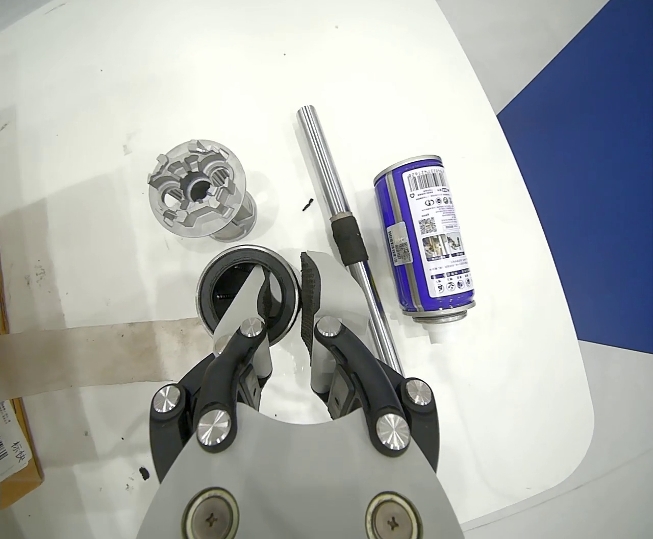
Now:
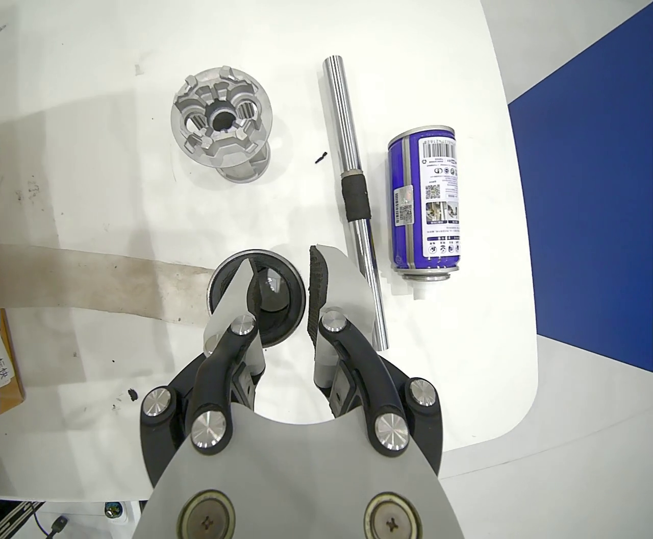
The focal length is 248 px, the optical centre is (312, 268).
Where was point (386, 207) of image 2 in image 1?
[383, 246]
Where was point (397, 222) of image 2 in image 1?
[395, 262]
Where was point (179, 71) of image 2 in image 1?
[164, 144]
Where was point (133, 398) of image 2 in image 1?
[145, 477]
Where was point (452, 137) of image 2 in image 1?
[439, 164]
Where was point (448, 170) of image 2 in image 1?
[440, 200]
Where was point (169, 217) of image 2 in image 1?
[166, 285]
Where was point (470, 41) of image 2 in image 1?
[444, 61]
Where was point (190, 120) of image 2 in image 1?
[167, 195]
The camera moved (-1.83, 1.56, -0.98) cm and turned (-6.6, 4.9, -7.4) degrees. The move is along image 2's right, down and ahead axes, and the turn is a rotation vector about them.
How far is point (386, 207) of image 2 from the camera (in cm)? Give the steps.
Match in image 1: (383, 246)
Lens distortion: small
Without the rotation = (383, 246) rotated by (6.6, -4.9, 7.4) degrees = (365, 226)
Parallax in x = 365 - 386 = -21 px
Pixels from centre = 365 - 312 = 53 px
Depth = (focal length × move right - pixels from centre × move ahead) / parallax = (248 × (-1.83) - 53 × (-0.98)) / (-21) = (-453.84 - (-51.94)) / (-21) = -401.9 / (-21) = 19.1 cm
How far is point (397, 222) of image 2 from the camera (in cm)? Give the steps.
Match in image 1: (395, 262)
Lens distortion: small
Without the rotation = (395, 262) rotated by (6.6, -4.9, 7.4) degrees = (374, 243)
Parallax in x = 374 - 397 = -23 px
Pixels from centre = 374 - 312 = 62 px
Depth = (focal length × move right - pixels from centre × move ahead) / parallax = (248 × (-1.83) - 62 × (-0.98)) / (-23) = (-453.84 - (-60.76)) / (-23) = -393.08 / (-23) = 17.1 cm
